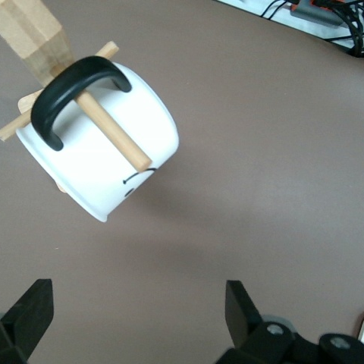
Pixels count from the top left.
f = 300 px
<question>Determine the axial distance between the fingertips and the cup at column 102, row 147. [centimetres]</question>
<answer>About 3.5 centimetres.</answer>
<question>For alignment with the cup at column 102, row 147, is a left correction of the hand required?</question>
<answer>Yes.</answer>
